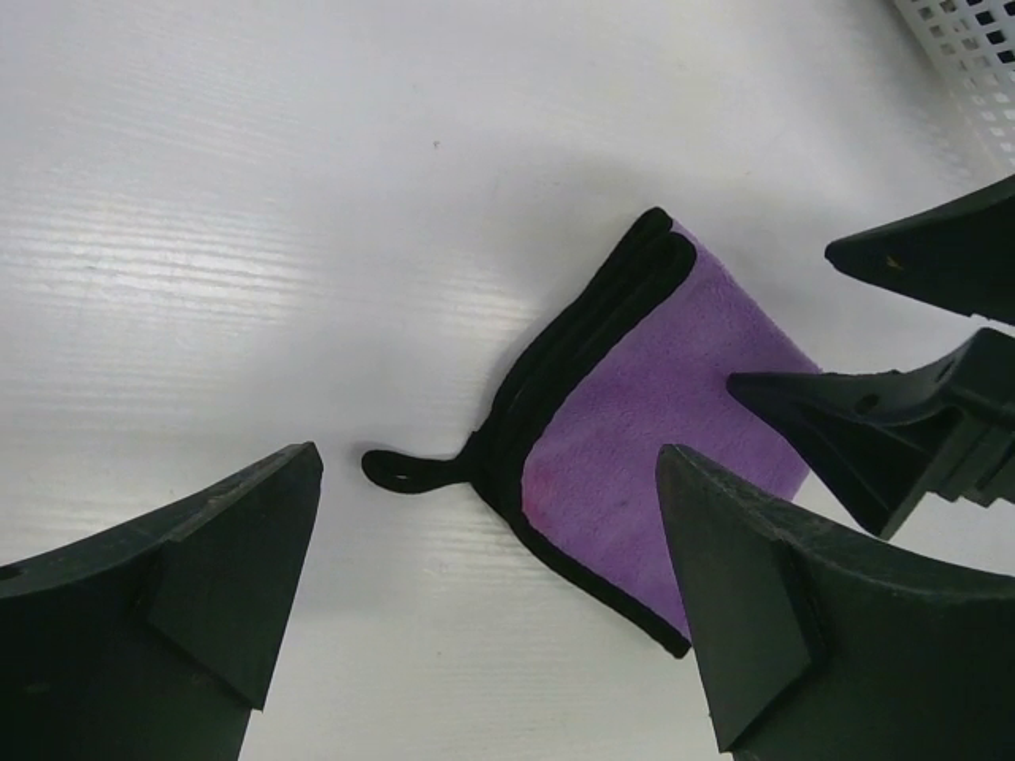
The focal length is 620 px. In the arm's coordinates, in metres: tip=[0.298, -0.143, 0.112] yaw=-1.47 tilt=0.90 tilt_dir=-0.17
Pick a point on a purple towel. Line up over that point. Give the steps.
Purple towel: at (625, 373)
Going straight down, the gripper lands at: (414, 421)
Error right in the image ~ 0.087 m
Error up in the image ~ 0.018 m
Image right, in the arm's axes = (cos(yaw), sin(yaw)) = (cos(-1.47), sin(-1.47)) = (0.101, -0.995)
Image up, in the arm's axes = (-sin(yaw), cos(yaw)) = (0.995, 0.101)
Move = error right * image right + error up * image up = 0.087 * (0.101, -0.995) + 0.018 * (0.995, 0.101) = (0.027, -0.085) m
New position = tip + move = (0.298, -0.143) + (0.027, -0.085) = (0.325, -0.228) m
Length of the move = sqrt(0.027**2 + (-0.085)**2) = 0.089 m
Lined up before moving (within 0.02 m)? 0.089 >= 0.02, so no
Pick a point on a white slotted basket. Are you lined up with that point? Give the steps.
White slotted basket: at (968, 35)
Going straight down, the gripper lands at: (414, 421)
Error right in the image ~ 0.249 m
Error up in the image ~ 0.173 m
Image right, in the arm's axes = (cos(yaw), sin(yaw)) = (cos(-1.47), sin(-1.47)) = (0.101, -0.995)
Image up, in the arm's axes = (-sin(yaw), cos(yaw)) = (0.995, 0.101)
Move = error right * image right + error up * image up = 0.249 * (0.101, -0.995) + 0.173 * (0.995, 0.101) = (0.197, -0.230) m
New position = tip + move = (0.298, -0.143) + (0.197, -0.230) = (0.495, -0.373) m
Length of the move = sqrt(0.197**2 + (-0.230)**2) = 0.303 m
Lined up (within 0.02 m)? 0.303 >= 0.02, so no
